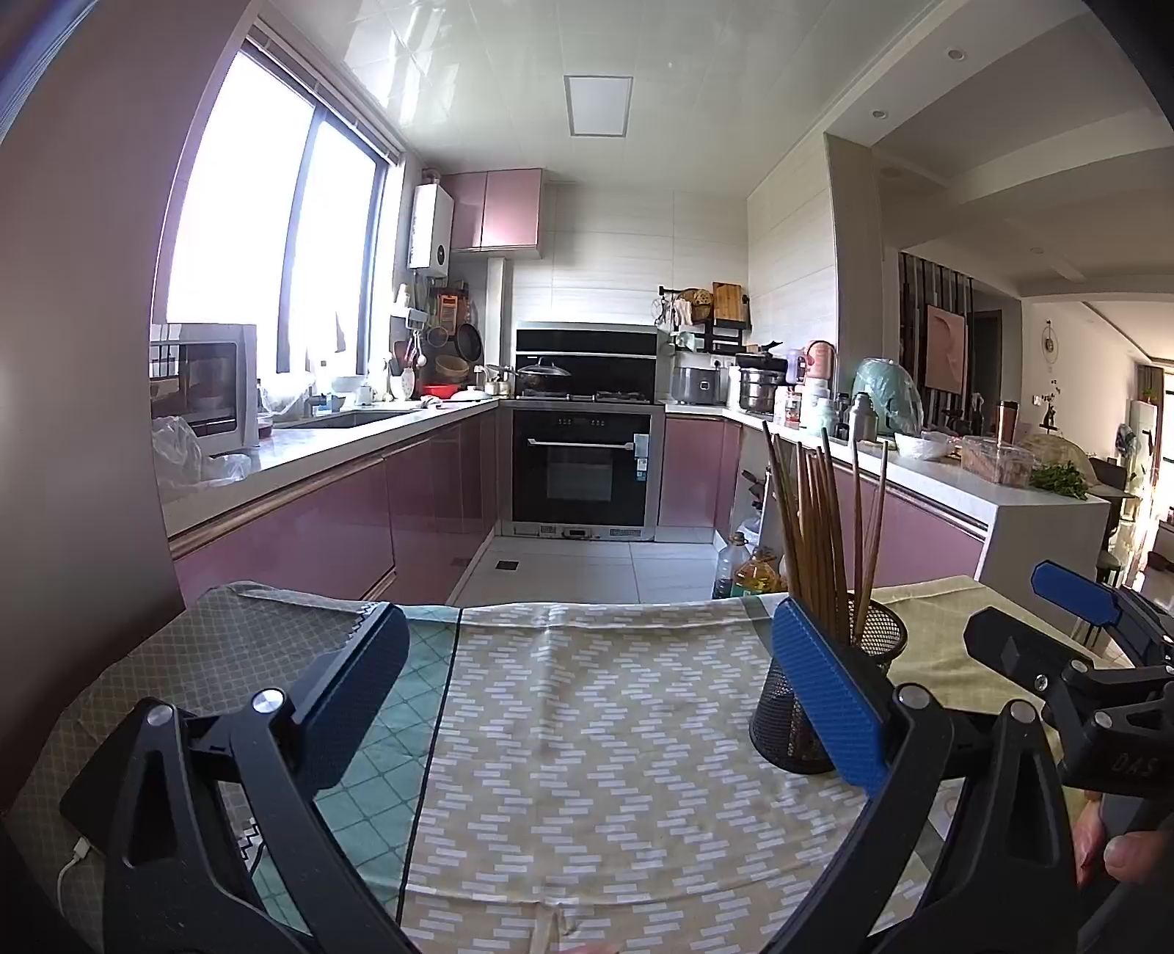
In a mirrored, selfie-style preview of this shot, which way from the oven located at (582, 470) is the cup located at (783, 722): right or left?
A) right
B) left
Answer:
B
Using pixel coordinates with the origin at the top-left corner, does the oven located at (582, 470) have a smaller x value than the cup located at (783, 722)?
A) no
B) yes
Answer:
B
